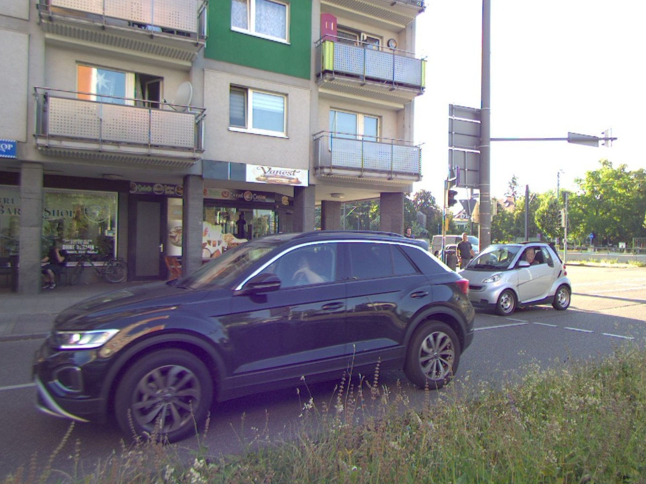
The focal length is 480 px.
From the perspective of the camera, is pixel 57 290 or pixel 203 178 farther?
pixel 203 178

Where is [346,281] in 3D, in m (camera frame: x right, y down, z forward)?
(0.22, 0.35, 4.41)

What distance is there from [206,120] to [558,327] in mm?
10334

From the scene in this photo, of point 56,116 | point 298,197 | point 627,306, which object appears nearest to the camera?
point 627,306

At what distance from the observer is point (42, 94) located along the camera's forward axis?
11.3m

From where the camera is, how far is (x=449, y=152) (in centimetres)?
1885

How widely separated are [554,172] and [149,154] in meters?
69.2

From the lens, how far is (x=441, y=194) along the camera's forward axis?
617 inches

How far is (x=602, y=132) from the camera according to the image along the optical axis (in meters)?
22.4

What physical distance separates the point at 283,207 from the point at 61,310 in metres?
10.3

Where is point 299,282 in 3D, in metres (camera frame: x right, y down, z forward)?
(-0.19, 0.33, 4.05)

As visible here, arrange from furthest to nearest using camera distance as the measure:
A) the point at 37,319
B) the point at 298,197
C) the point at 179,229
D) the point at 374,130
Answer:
the point at 374,130
the point at 298,197
the point at 179,229
the point at 37,319

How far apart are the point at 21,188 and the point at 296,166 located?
23.5ft

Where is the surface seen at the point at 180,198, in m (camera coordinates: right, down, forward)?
(-4.10, -1.20, 14.00)

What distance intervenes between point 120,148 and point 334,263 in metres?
8.94

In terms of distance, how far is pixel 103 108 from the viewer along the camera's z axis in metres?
11.6

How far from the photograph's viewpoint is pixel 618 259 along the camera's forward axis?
100 ft

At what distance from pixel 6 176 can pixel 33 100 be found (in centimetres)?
323

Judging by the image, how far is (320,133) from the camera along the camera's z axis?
15832 millimetres

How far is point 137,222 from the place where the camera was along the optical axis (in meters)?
15.5

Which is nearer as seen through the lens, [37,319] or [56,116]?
[37,319]

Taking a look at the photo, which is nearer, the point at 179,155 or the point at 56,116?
the point at 56,116

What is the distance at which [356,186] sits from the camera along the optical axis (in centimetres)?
1679
